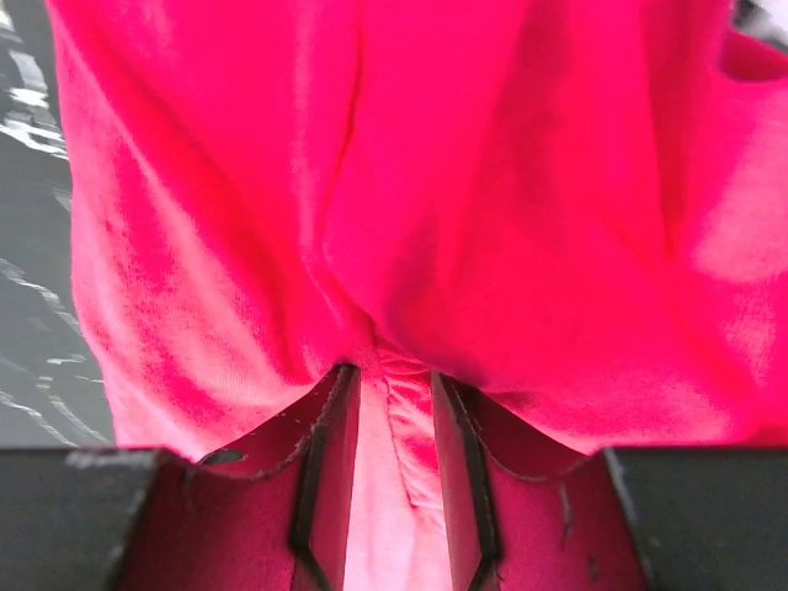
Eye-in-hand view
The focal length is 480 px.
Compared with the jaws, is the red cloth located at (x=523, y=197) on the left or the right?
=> Right
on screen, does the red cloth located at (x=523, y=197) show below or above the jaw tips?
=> Above
